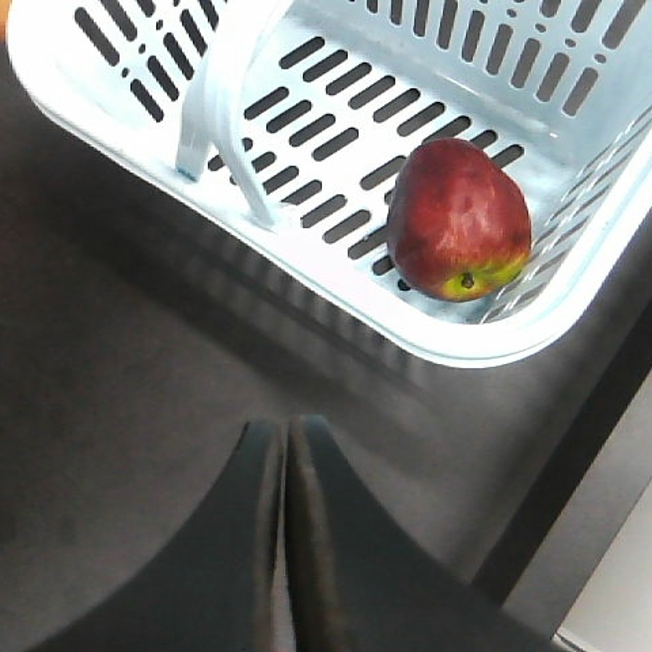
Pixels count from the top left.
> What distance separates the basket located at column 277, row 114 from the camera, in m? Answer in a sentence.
In this image, the depth of the basket located at column 277, row 114 is roughly 0.428 meters.
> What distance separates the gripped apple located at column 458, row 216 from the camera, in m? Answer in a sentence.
In this image, the depth of the gripped apple located at column 458, row 216 is roughly 0.320 meters.
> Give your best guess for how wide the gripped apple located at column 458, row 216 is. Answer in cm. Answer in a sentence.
The gripped apple located at column 458, row 216 is approximately 6.8 centimeters in width.
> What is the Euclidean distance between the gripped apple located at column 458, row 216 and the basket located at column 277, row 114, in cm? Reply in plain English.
Straight-line distance, the gripped apple located at column 458, row 216 to the basket located at column 277, row 114: 15.8 centimeters.
